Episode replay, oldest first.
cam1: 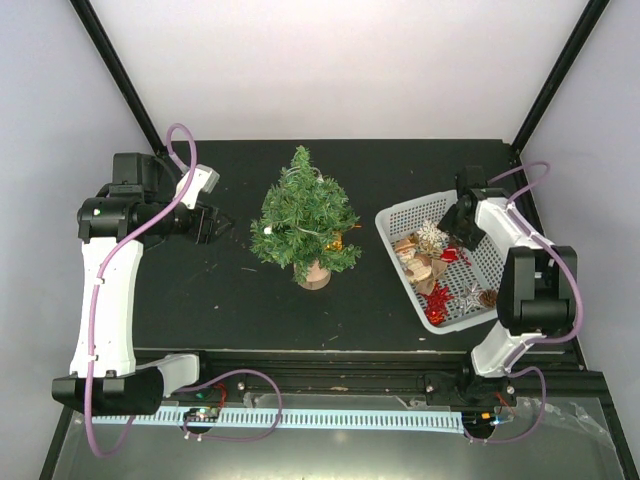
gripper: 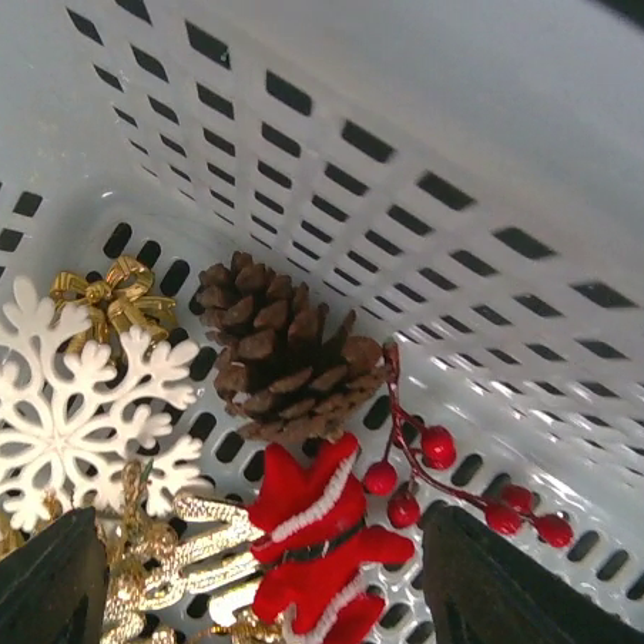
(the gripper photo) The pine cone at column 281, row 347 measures 3.1 centimetres across.
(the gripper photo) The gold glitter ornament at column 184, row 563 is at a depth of 15.9 centimetres.
